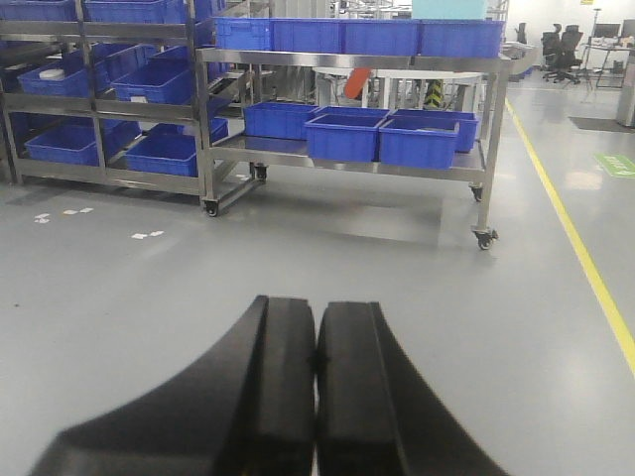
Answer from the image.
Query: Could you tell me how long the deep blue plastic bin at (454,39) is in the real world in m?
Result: 0.33 meters
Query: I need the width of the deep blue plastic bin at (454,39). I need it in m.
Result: 0.15 meters
